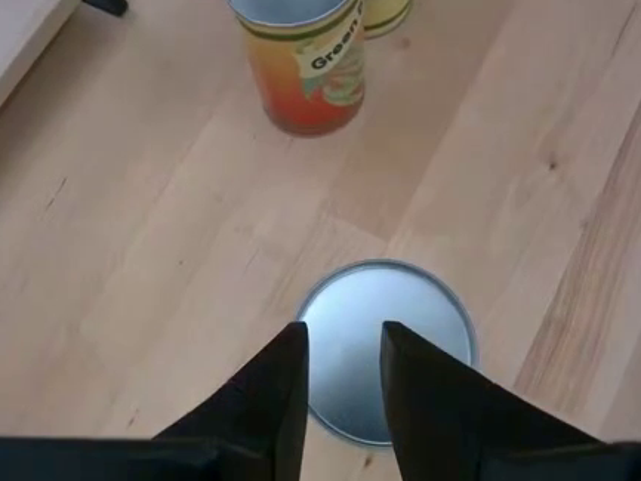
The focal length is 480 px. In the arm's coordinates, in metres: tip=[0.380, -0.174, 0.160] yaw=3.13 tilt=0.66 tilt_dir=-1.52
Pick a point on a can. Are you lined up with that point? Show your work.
Can: pixel (348, 341)
Where the gripper would land if lowered vertically: (334, 364)
Error right in the image ≈ 0.006 m
Error up in the image ≈ 0.008 m
Image right, in the arm's axes = (cos(yaw), sin(yaw)) = (cos(3.13), sin(3.13)) = (-1.000, 0.012)
Image up, in the arm's axes = (-sin(yaw), cos(yaw)) = (-0.012, -1.000)
Move = error right × image right + error up × image up = 0.006 × (-1.000, 0.012) + 0.008 × (-0.012, -1.000) = (-0.006, -0.008) m
Goal = tip + move = (0.380, -0.174) + (-0.006, -0.008) = (0.374, -0.182) m
Length of the move = √((-0.006)² + (-0.008)²) = 0.010 m
Lined up (within 0.02 m)? 0.010 < 0.02, so yes
